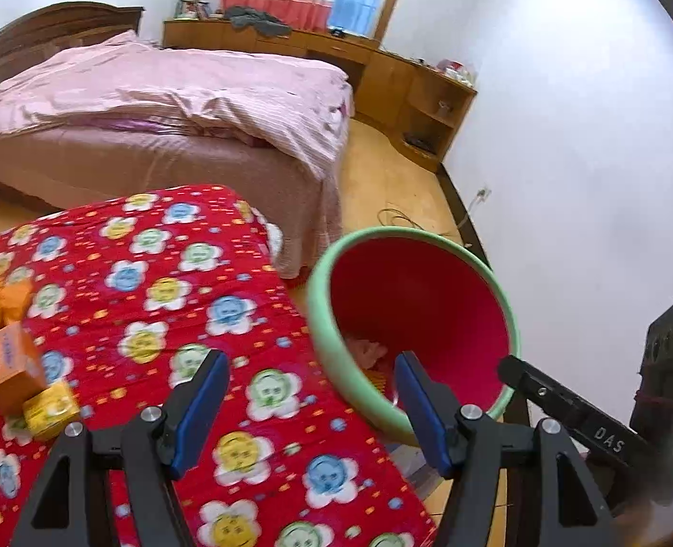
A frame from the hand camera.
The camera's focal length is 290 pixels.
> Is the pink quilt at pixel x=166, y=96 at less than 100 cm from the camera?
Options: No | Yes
Yes
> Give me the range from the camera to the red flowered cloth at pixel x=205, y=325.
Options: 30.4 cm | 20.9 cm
20.9 cm
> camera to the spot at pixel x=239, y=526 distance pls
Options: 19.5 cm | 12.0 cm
12.0 cm
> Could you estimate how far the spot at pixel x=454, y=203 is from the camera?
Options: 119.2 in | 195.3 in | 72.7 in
72.7 in
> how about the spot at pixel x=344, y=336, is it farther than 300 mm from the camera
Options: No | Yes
Yes
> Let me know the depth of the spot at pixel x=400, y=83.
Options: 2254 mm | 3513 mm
2254 mm
